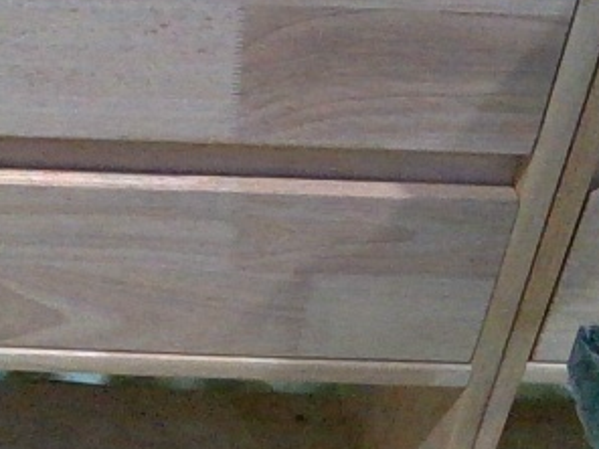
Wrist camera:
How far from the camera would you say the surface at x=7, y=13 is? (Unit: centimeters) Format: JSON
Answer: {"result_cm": 38.1}
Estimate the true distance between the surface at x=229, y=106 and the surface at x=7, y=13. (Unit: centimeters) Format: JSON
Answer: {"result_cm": 12.4}
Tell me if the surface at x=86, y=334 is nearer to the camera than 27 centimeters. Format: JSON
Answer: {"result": false}
